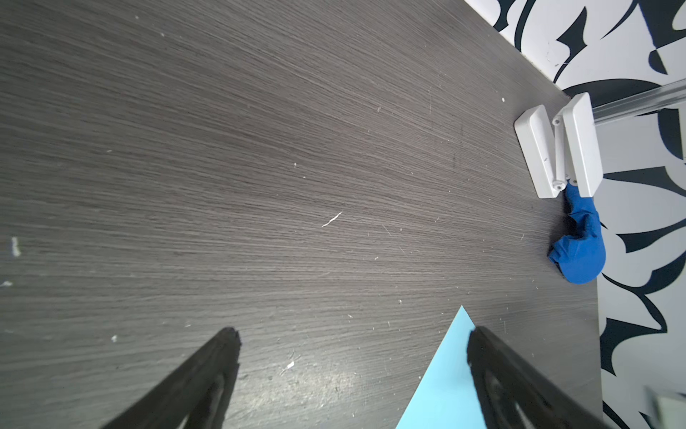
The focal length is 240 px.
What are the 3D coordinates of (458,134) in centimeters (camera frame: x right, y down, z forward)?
(14.7, -9.1, 32.7)

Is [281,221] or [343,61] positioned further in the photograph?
[343,61]

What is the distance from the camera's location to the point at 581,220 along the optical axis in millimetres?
447

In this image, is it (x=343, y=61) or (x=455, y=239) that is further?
(x=455, y=239)

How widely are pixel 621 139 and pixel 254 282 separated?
0.868 m

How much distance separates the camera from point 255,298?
18.5 cm

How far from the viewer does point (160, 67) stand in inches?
6.48

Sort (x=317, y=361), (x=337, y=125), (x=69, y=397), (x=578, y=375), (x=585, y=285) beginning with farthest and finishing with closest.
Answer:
(x=585, y=285) > (x=578, y=375) > (x=337, y=125) > (x=317, y=361) > (x=69, y=397)

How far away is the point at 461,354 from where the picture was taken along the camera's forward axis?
0.972ft

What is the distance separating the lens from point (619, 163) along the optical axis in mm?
584

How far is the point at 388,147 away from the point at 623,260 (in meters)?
0.685

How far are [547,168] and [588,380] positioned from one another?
0.422m

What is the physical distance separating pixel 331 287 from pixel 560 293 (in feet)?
1.543

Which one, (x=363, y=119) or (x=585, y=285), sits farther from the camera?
(x=585, y=285)

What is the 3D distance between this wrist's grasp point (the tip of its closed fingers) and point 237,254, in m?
0.122

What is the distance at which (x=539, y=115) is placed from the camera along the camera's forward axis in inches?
15.62

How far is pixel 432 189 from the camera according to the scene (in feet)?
0.961

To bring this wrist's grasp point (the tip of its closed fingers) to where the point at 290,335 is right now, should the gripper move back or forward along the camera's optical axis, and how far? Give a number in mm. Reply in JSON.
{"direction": "forward", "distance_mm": 102}

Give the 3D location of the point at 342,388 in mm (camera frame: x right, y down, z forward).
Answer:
(-8, 153, 215)

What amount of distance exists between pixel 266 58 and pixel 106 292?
7.54 inches

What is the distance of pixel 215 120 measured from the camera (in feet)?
0.589

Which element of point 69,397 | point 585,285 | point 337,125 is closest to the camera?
point 69,397

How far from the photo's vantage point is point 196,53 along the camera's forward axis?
0.578 feet

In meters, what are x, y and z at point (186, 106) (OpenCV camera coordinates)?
(-0.118, -0.066, 0.171)

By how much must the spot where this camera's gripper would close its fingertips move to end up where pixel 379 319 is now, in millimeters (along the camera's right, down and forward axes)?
(30, 56, 146)

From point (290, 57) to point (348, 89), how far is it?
0.202 ft

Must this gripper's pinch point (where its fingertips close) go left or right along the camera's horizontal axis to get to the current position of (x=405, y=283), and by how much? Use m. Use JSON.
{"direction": "right", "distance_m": 0.060}
